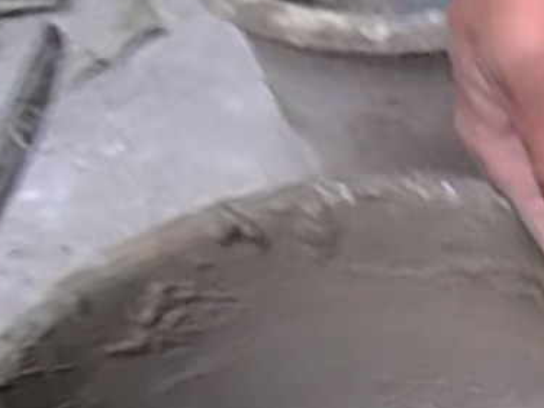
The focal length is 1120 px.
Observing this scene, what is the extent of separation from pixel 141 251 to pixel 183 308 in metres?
0.026

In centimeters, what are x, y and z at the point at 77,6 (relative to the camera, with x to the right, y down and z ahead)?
(-13.5, -13.9, 84.4)

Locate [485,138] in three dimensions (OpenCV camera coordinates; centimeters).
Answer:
(5.9, -1.8, 30.7)

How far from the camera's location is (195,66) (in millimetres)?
770

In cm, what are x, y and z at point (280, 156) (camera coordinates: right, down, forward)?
(0.6, -2.8, 68.5)

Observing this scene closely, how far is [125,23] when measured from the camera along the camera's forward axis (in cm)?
83.0

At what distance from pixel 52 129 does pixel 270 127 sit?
0.137m

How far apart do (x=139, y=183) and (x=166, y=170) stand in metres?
0.017

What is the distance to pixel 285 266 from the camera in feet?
1.324

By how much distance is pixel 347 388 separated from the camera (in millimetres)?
426

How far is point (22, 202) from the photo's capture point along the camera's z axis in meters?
0.682

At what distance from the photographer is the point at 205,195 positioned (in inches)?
26.55

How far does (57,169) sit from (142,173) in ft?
0.171

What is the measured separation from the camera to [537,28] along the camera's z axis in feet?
0.867

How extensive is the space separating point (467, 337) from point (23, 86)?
0.449 meters

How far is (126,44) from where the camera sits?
0.811 metres

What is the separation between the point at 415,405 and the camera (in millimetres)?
426

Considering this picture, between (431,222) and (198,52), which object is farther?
(198,52)

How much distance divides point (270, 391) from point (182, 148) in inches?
12.02
